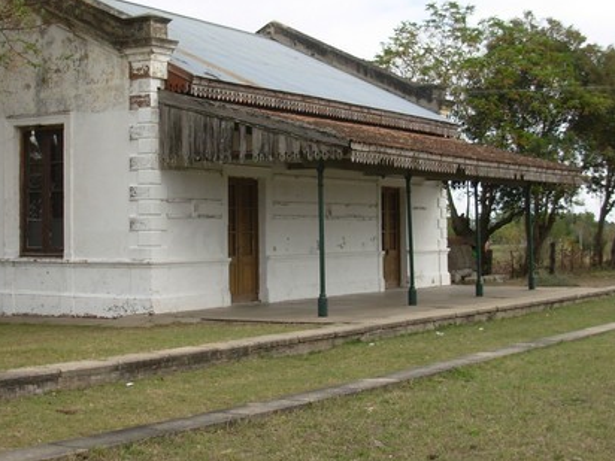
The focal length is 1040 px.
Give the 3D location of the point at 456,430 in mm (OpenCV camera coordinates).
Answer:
(1098, 1479, 7766)

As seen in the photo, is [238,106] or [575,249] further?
[575,249]

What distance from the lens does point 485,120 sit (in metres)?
30.3

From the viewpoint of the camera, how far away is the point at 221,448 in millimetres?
7081

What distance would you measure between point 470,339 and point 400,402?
18.6 feet

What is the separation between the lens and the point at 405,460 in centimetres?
679

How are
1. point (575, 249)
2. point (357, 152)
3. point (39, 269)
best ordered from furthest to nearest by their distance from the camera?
point (575, 249) → point (39, 269) → point (357, 152)

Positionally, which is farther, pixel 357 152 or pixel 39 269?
pixel 39 269

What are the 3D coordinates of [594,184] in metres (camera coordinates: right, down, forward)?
(9.49, -1.53, 34.63)

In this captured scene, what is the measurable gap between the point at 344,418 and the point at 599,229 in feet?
101

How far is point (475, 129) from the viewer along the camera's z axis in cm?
3065

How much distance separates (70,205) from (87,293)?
1516 mm

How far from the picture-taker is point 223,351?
11.6m

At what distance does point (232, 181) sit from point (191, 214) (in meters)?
1.40

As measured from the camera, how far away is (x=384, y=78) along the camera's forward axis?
2597 cm

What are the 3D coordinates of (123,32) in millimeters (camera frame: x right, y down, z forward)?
(-2943, -3169, 16531)

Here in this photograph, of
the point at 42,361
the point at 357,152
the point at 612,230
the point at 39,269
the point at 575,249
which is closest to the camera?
the point at 42,361

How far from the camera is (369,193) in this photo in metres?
22.1

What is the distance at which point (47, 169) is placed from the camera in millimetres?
17892

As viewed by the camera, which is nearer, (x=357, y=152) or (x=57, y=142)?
(x=357, y=152)

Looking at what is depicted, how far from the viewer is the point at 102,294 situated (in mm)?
16811

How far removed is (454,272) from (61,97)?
1475cm

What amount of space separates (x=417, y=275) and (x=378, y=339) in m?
9.91
